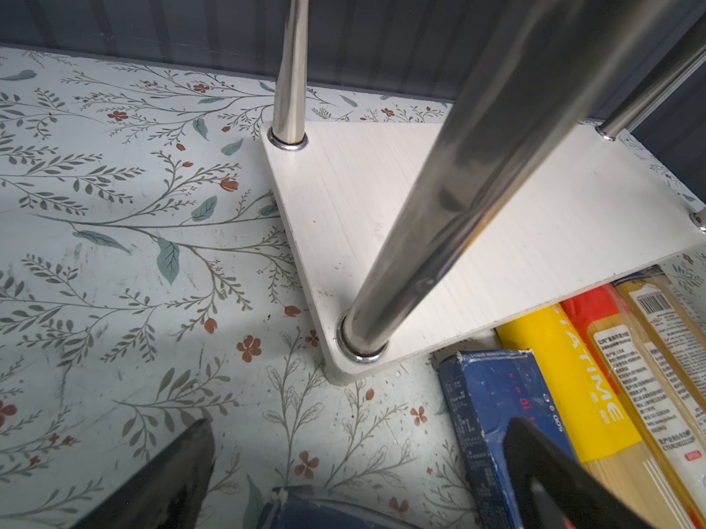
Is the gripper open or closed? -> It is open.
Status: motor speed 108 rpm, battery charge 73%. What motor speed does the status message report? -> 108 rpm.
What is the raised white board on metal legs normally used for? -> It is normally used as a shelf for storing or displaying items.
What's the depth to the surface at (x=355, y=188)? Roughly is fine. -> 226 millimetres
Depth check: which is nearer the camera, the surface at (x=430, y=164) or the surface at (x=584, y=280)? -> the surface at (x=430, y=164)
How much farther from the camera is the surface at (x=182, y=177) than the narrow spaghetti box at (x=494, y=412)? Roughly is fine. -> 81 millimetres
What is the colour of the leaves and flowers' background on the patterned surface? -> Pale bluish white.
How far is the narrow spaghetti box at (x=494, y=412) from the surface at (x=219, y=353)? Roughly is fine. -> 186 millimetres
